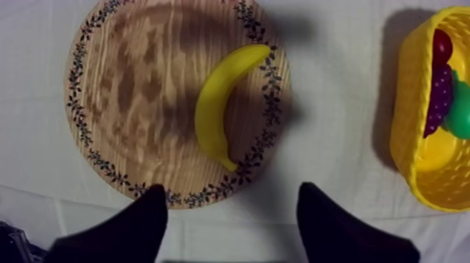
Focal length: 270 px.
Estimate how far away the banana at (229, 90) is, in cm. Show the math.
Physical size ~ 12.7 cm
Edge pixels: (210, 157), (242, 47)
Size in the image = sqrt((242 - 210)**2 + (157 - 47)**2) = 115 px
Distance from the camera = focal length * physical size / size in the image = 270 * 12.7 / 115 = 29.8 cm
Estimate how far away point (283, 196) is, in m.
0.340
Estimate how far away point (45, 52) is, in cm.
32.5
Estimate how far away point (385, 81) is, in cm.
30.5
